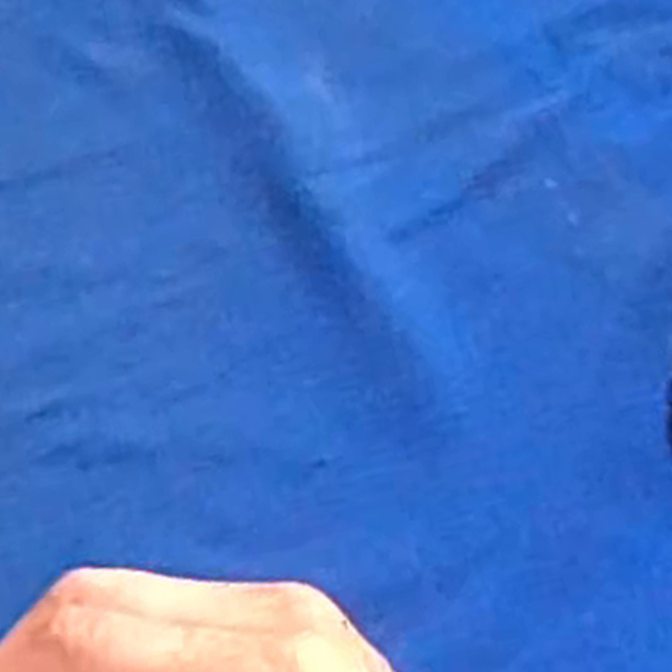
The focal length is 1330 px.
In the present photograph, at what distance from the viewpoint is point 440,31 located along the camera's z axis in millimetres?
441

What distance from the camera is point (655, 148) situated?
1.422 feet

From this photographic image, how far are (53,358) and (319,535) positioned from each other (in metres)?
0.09

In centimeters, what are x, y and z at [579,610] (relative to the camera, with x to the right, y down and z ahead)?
(6.6, 7.4, 37.7)

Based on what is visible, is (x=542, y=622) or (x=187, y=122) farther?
(x=187, y=122)

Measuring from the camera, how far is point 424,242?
410mm

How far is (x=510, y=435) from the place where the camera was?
39.1cm

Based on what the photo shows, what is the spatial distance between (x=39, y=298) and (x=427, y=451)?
0.12m

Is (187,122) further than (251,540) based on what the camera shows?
Yes

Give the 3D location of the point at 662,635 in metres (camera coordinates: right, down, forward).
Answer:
(0.088, 0.080, 0.378)

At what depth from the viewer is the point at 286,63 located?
1.403ft

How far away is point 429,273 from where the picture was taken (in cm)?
40.6

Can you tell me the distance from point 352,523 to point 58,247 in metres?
0.12

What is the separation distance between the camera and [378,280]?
1.318ft

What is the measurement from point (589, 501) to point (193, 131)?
165 mm

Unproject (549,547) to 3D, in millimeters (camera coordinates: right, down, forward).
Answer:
(59, 58, 382)

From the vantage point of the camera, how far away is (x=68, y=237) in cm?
40.9

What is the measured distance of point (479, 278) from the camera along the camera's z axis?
0.41 meters

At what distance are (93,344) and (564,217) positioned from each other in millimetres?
152

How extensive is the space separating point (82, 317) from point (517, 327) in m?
0.13
